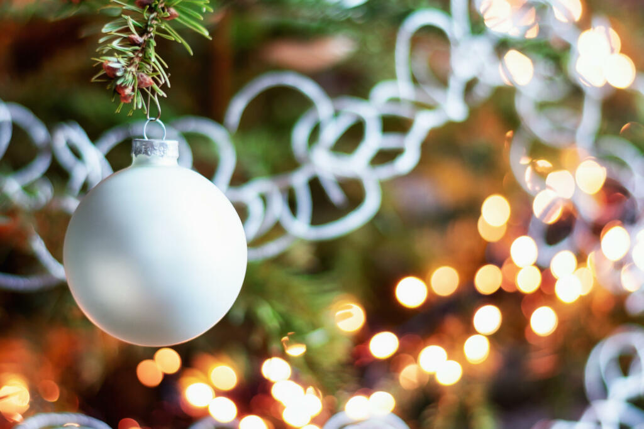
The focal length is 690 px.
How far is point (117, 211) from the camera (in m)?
0.23
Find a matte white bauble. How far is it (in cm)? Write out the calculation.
Position in the image: (156, 251)
Edges: (154, 344), (156, 141)
Span in the image = √((156 − 154)² + (344 − 141)²) = 203 px
Real span ≈ 6.7 cm
Distance = focal length × real span / span in the image = 690 × 6.7 / 203 = 22.8 cm
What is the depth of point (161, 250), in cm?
22.3
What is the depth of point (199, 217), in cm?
22.9
